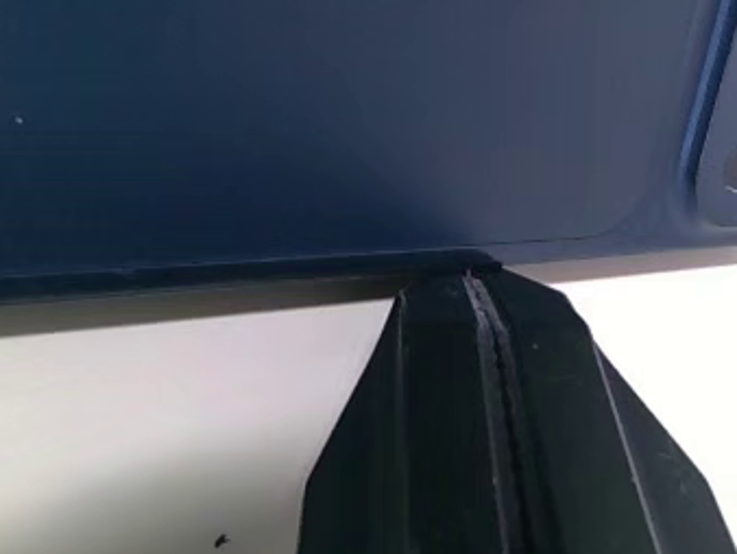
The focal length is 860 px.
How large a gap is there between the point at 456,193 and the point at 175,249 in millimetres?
31

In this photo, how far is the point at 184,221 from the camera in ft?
0.271

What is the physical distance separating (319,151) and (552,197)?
3.2cm

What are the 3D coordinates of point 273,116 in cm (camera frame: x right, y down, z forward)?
(-0.9, -1.5, 8.2)

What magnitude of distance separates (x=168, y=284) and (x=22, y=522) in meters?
0.032

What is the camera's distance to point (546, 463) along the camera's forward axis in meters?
0.062

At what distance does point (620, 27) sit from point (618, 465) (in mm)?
55

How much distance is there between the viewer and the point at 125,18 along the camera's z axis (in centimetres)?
7.4

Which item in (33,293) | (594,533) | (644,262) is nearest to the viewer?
(594,533)

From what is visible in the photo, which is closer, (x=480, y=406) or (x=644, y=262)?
(x=480, y=406)

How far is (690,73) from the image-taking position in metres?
0.105

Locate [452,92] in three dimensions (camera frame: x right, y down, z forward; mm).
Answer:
(9, -19, 89)

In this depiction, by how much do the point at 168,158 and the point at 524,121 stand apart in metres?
0.040

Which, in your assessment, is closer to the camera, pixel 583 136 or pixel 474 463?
pixel 474 463

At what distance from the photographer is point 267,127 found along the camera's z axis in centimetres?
8.2

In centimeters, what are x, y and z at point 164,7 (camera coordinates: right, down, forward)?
(-1.8, -2.4, 7.5)

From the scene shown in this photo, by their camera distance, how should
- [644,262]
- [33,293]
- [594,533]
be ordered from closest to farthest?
[594,533], [33,293], [644,262]

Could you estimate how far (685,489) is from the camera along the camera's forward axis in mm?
64

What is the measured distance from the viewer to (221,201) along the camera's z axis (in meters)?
0.083

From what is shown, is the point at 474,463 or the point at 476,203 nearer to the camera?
the point at 474,463

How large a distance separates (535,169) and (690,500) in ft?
0.150

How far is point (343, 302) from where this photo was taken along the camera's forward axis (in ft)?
0.333

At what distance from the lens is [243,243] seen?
85 millimetres
